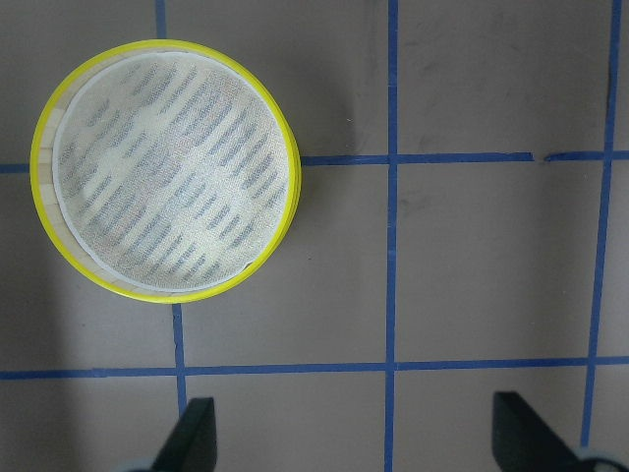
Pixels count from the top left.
- what depth is the point at (590, 205) at
(Unit: mm) Tell me briefly.
- It's 506 millimetres away.
- what depth is the point at (523, 374) at
(Unit: mm) Tell me briefly.
- It's 535 millimetres away.
- what depth is the point at (161, 172) at
(Unit: mm) Tell me briefly.
- It's 408 millimetres away.
